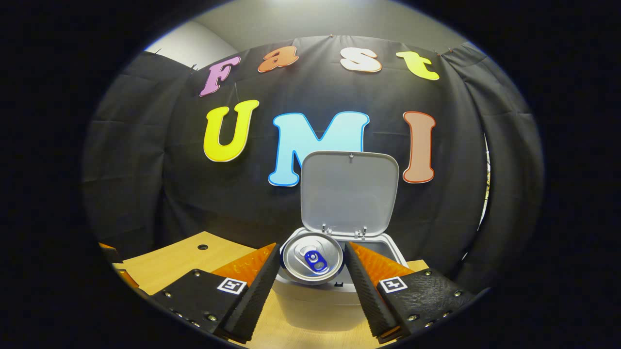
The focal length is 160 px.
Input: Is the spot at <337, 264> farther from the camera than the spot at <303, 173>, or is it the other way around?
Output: The spot at <303, 173>, by depth.
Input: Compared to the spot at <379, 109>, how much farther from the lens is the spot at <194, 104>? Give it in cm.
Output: My estimate is 12.5 centimeters.
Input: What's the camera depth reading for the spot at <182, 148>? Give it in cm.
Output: I'd estimate 61.1 centimeters.
